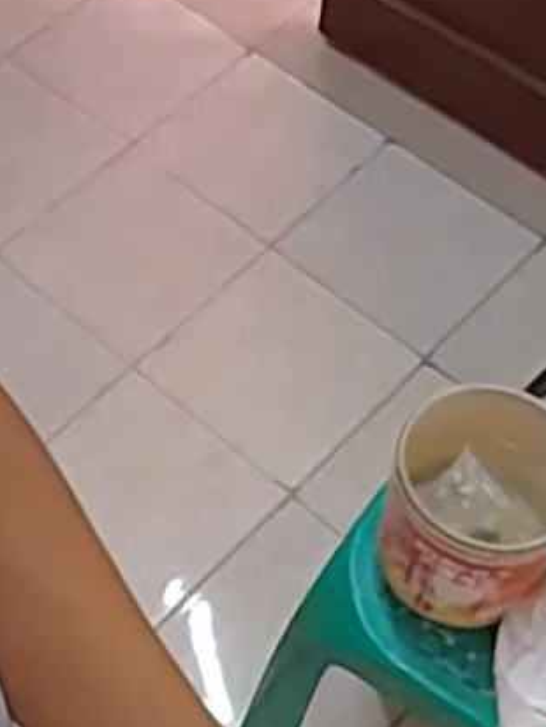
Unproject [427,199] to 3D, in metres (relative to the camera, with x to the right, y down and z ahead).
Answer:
(0.235, -0.252, 1.983)

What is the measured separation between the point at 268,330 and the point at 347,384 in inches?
6.49

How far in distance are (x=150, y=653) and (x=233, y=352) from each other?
56.84 inches

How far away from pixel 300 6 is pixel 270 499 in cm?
95.2

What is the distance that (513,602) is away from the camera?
109.3 cm

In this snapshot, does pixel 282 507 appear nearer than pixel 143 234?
Yes

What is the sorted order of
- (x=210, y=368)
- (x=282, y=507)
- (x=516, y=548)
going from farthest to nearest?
(x=210, y=368)
(x=282, y=507)
(x=516, y=548)

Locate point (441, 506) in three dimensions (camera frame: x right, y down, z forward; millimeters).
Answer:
(137, 118, 1058)

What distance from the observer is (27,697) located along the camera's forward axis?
0.44 m

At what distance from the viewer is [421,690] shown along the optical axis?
1120mm

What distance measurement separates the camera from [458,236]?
1944 millimetres

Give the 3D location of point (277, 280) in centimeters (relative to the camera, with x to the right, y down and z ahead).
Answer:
(0.6, -12.7, 195.1)

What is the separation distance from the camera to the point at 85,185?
2064 millimetres

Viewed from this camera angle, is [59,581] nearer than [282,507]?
Yes

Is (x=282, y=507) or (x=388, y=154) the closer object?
(x=282, y=507)

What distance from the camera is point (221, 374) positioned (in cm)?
187.0

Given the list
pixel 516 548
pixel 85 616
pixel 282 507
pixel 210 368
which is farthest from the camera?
pixel 210 368

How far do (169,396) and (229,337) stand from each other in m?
0.15

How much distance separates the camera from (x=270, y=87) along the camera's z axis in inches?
83.24

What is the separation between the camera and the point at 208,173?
203.7 centimetres

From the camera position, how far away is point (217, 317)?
1.94 meters

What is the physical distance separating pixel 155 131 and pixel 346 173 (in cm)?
32.5

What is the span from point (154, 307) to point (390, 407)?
0.42 metres
